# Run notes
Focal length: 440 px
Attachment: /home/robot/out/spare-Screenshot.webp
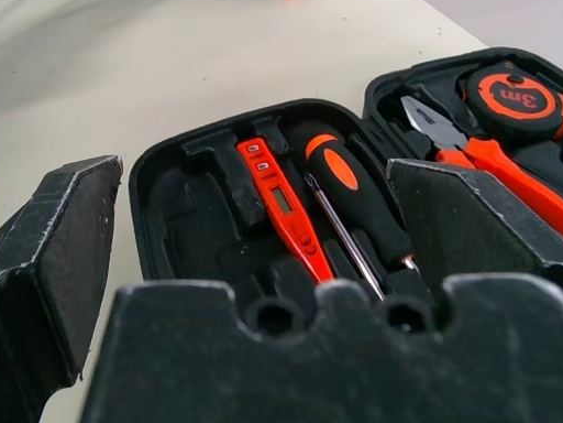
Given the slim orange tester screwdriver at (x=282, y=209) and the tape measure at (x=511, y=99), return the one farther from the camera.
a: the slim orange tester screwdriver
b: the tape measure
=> b
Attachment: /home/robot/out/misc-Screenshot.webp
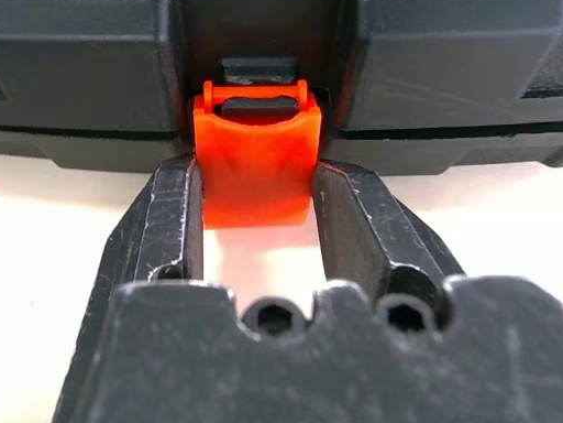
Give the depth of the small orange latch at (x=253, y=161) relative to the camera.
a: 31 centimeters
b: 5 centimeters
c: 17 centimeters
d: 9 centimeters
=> d
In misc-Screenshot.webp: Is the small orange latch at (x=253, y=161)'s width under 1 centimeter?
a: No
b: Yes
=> a
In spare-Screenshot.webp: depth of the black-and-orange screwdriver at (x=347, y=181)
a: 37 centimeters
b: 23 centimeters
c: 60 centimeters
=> b
